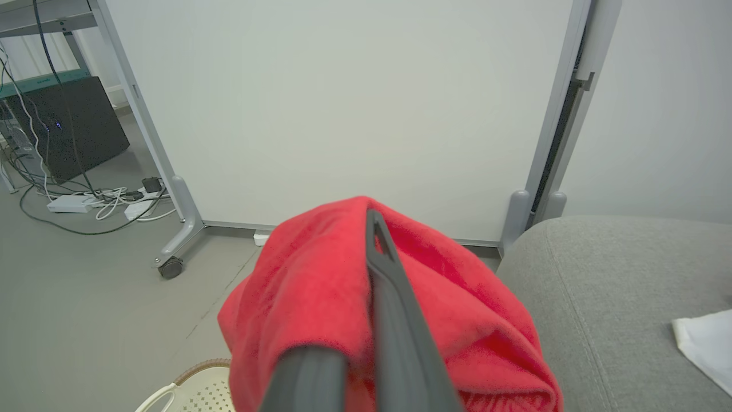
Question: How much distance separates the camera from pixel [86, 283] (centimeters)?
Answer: 80.2

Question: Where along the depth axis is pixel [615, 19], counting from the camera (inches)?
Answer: 17.5

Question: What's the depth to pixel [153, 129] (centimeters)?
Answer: 75.5

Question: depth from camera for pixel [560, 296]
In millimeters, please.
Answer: 303

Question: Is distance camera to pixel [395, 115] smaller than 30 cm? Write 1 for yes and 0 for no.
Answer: 0

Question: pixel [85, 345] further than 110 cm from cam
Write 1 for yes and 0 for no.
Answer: 0

